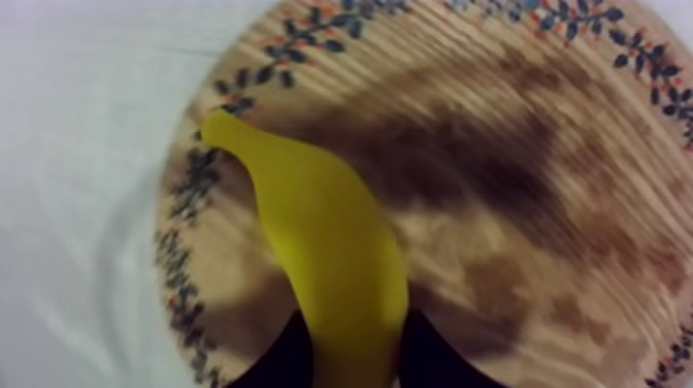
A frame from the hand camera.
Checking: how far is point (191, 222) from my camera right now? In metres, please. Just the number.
0.19
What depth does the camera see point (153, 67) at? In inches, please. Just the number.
8
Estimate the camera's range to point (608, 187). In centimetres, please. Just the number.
16
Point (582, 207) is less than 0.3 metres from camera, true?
Yes.
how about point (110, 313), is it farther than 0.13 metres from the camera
Yes.
